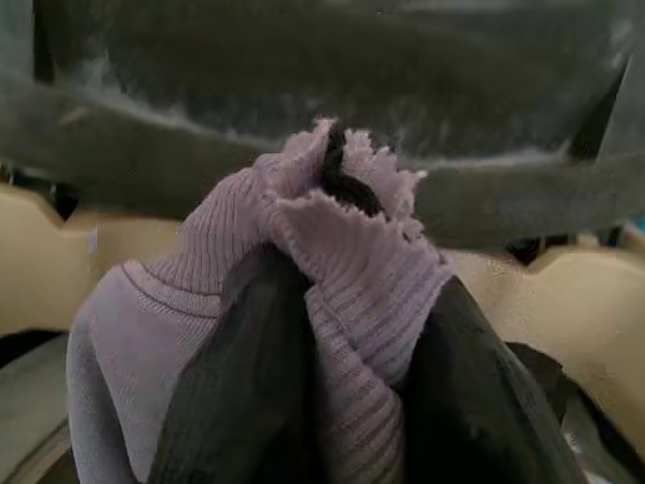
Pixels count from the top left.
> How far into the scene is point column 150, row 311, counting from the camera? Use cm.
about 10 cm
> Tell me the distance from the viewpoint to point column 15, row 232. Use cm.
about 26 cm
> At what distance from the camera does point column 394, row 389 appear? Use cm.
about 7 cm
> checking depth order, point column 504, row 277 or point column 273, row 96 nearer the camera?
point column 273, row 96
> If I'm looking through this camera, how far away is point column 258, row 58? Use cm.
about 27 cm
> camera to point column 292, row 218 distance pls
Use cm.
about 7 cm
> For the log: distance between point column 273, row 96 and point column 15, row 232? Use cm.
about 16 cm
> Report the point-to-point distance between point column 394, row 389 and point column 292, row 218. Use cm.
about 3 cm
